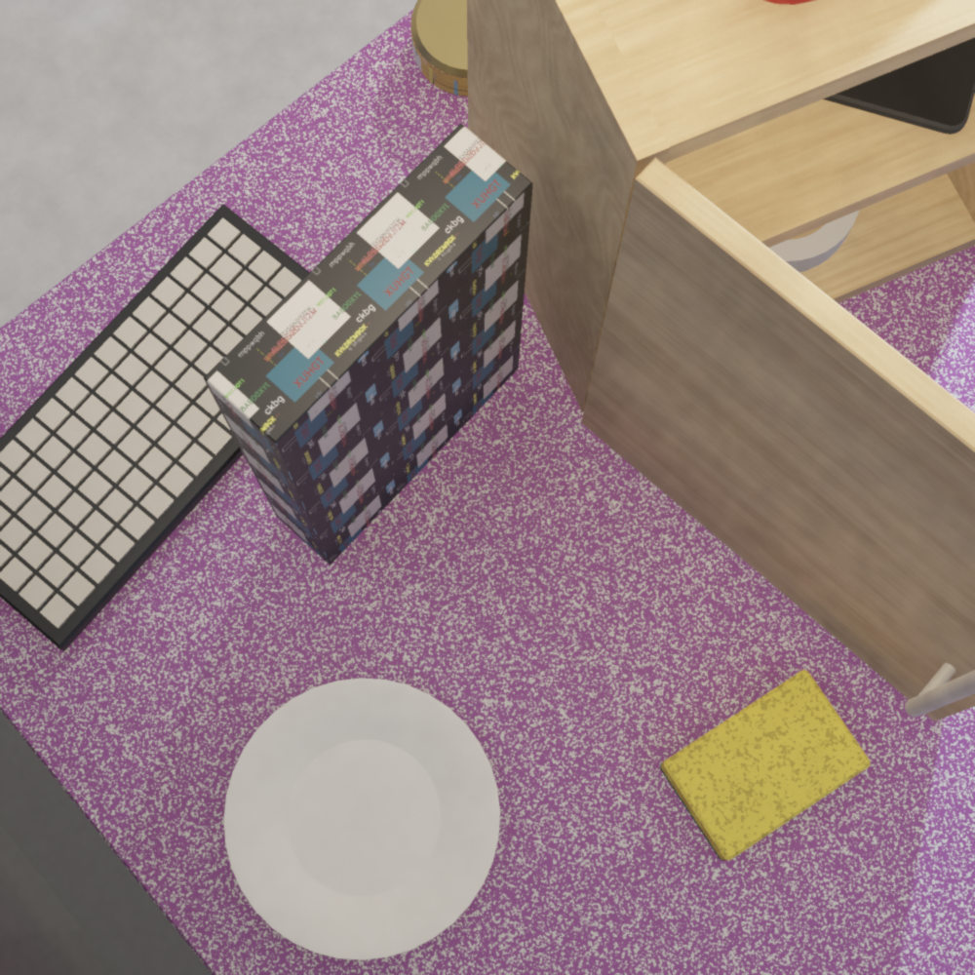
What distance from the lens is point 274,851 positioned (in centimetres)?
97.7

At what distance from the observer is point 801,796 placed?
0.97m

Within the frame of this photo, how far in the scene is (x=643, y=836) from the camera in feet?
3.25

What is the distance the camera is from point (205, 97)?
196.8 cm

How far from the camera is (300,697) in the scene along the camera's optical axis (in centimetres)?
99.2

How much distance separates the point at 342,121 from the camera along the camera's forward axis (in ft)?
3.66

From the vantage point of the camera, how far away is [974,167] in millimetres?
1050

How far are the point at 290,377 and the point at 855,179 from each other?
358 mm

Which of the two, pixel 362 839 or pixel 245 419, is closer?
pixel 245 419

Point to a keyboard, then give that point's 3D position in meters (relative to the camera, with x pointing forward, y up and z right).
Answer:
(131, 430), at (1.042, 0.038, -0.239)

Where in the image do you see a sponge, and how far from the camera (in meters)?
[764, 765], 0.976 meters

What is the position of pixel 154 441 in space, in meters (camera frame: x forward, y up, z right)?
(1.040, 0.031, -0.223)

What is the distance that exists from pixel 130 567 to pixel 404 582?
180mm

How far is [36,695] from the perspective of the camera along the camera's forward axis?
1.01 metres

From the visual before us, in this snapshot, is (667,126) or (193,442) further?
(193,442)

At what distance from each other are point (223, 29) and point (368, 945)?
1380 millimetres

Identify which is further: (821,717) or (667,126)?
(821,717)

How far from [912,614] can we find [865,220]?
1.078 ft

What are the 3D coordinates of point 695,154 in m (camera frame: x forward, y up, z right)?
(0.896, 0.192, 0.120)
